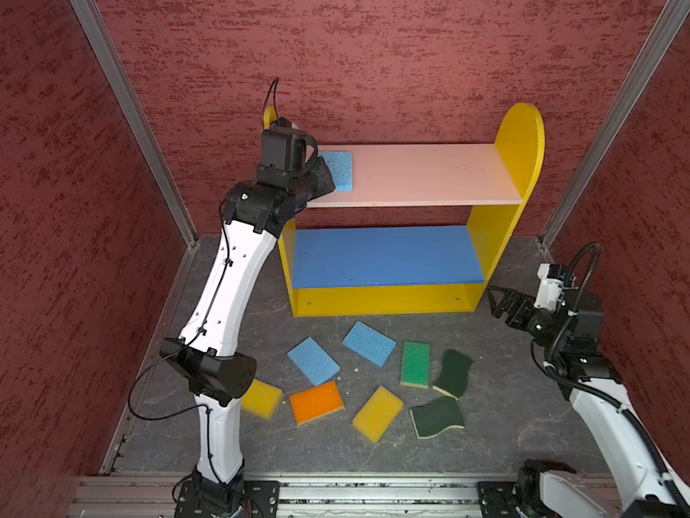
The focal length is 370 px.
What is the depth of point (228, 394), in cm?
53.7
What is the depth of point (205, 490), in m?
0.66
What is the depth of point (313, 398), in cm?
88.4
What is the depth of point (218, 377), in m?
0.47
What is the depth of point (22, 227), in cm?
63.5
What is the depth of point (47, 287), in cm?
68.5
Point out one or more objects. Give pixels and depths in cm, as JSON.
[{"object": "yellow wooden shelf unit", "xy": [395, 224], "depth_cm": 123.6}, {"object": "yellow sponge", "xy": [380, 413], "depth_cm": 86.4}, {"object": "orange sponge", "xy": [316, 402], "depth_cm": 87.7}, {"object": "green yellow scrub sponge", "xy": [416, 363], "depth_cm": 93.9}, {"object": "yellow sponge", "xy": [262, 399], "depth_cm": 87.7}]
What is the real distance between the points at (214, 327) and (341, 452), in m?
0.49
